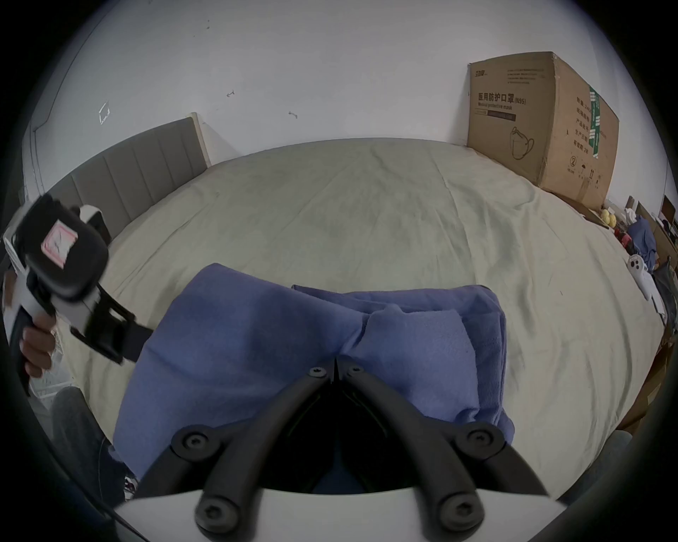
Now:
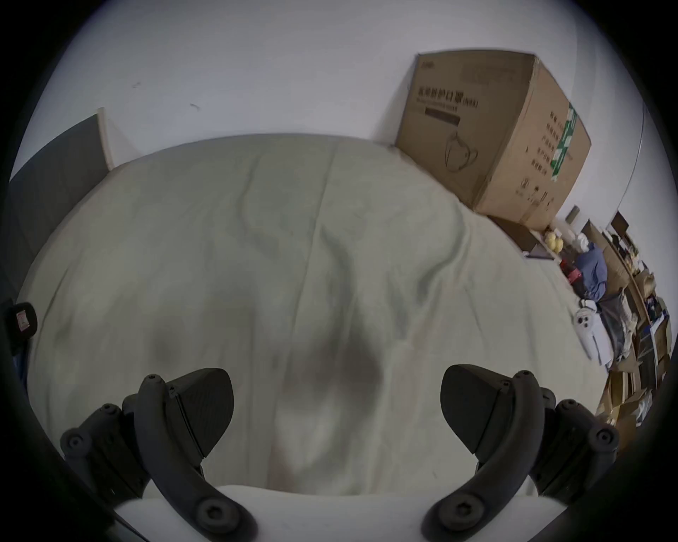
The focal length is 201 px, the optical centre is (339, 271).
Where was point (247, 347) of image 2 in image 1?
[448, 216]
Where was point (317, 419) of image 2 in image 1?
[497, 243]
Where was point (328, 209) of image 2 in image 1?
[451, 175]
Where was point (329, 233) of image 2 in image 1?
[460, 184]
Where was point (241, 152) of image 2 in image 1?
[359, 148]
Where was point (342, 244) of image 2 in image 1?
[469, 189]
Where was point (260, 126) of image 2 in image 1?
[355, 133]
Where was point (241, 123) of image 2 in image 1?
[338, 131]
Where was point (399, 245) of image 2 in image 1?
[499, 193]
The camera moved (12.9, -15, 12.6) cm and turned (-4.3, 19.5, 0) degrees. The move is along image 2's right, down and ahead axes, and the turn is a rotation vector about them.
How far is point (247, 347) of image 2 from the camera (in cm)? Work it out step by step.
Match in image 1: (448, 216)
Lens distortion: too large to triangulate
Depth: about 13.7 cm
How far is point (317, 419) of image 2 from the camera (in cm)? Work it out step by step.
Match in image 1: (497, 243)
Lens distortion: too large to triangulate
Depth: about 11.1 cm
